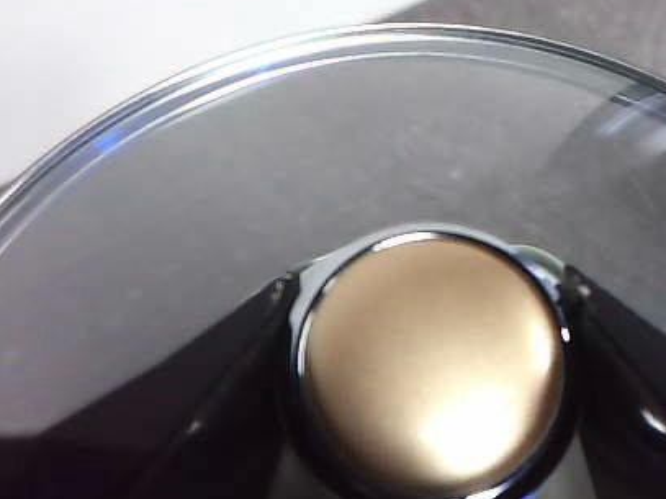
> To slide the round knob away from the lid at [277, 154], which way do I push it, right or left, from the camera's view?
right
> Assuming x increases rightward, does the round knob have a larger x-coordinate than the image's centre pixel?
yes
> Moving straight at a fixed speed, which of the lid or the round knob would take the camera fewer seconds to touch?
the round knob
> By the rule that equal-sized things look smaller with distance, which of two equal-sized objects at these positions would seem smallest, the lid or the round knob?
the lid
